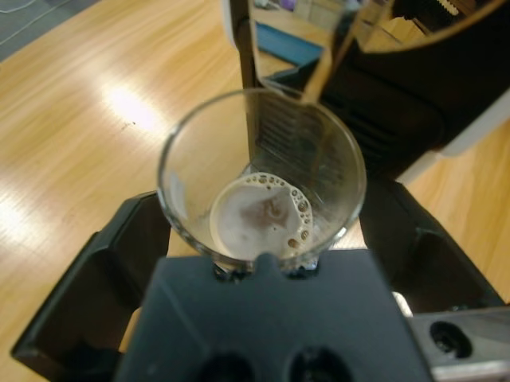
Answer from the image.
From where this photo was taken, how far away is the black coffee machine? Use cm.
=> roughly 4.9 centimeters
